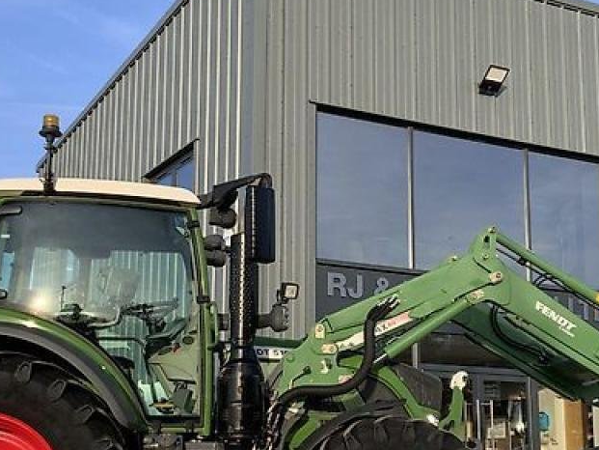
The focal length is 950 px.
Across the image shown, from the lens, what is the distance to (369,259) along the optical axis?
12.3m

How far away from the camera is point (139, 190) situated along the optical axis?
19.9ft

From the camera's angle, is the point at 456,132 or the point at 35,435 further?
the point at 456,132

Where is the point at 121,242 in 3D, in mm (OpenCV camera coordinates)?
(-1123, 114, 6024)

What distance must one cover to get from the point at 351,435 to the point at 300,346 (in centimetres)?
117

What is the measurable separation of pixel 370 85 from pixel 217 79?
2009 millimetres

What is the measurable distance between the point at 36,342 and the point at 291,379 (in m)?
1.91

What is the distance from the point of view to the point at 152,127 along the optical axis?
14.5m

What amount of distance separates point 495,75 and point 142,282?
853 cm

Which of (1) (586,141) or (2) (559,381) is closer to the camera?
(2) (559,381)

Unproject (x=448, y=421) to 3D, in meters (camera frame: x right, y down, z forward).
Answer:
(1.10, 1.46, 7.00)

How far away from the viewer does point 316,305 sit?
11.6 meters

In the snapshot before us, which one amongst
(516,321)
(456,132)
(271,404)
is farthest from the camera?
(456,132)

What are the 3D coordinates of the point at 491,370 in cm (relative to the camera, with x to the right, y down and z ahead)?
(265, 200, 1302)

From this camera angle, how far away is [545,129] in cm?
1394

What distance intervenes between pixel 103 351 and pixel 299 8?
7362mm

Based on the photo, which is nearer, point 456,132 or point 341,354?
point 341,354

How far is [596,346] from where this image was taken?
310 inches

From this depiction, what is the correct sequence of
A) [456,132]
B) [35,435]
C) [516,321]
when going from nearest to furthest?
[35,435]
[516,321]
[456,132]

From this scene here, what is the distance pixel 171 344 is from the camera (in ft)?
19.6

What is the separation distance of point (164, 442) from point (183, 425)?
0.61 feet

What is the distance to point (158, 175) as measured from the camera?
14.3 meters

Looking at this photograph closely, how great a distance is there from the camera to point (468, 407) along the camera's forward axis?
12.9 m
